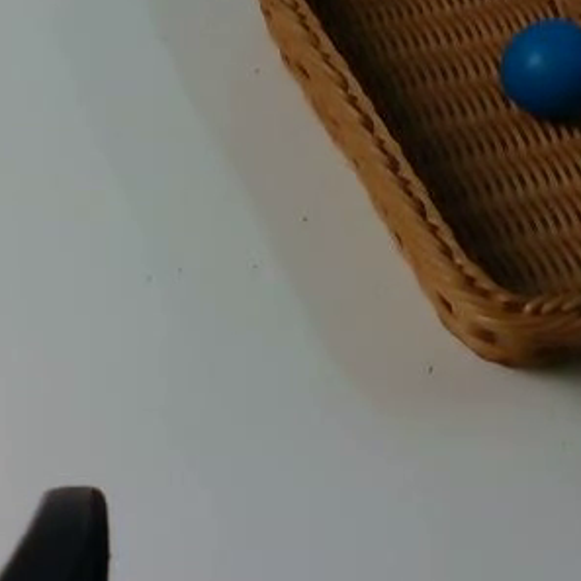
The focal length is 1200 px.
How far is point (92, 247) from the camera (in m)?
0.517
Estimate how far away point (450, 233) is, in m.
0.442
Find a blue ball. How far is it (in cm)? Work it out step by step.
Position in the image: (552, 59)
Opposite edges: (554, 20), (554, 120)
Size in pixels = 120 - 20 = 100 px
Real size: about 4.5 cm
Depth = focal length * real size / size in pixels = 1200 * 4.5 / 100 = 54.0 cm
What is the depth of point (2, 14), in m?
0.619
